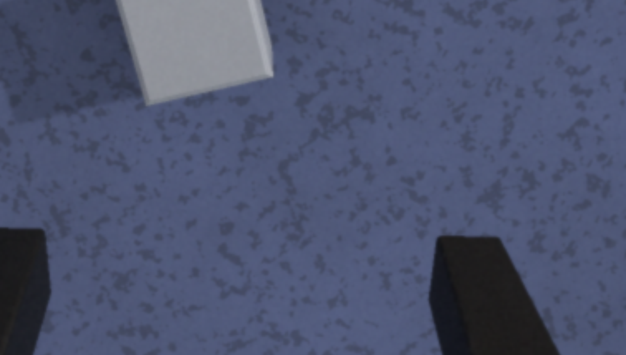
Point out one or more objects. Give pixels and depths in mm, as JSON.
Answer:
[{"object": "block", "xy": [194, 19], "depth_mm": 218}]

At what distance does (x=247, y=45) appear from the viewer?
0.222 meters

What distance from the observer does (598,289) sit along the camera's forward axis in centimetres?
28.6

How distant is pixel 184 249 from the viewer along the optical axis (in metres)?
0.275

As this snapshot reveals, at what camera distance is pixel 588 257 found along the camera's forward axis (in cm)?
28.2

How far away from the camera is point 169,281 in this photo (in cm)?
27.8

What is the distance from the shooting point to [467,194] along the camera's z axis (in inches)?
10.74
